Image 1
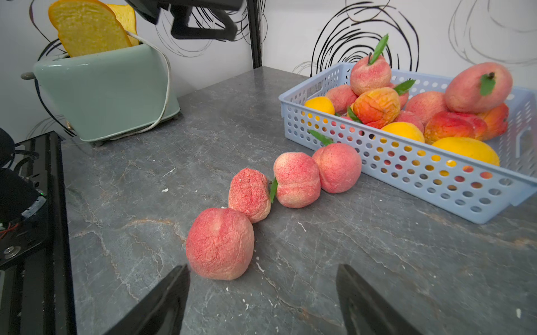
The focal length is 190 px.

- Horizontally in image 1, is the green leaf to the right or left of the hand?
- Right
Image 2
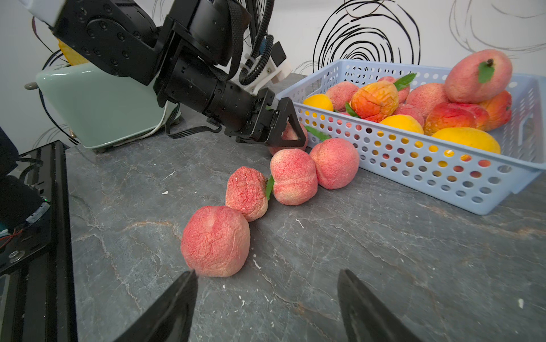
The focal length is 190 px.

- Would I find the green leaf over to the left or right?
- Right
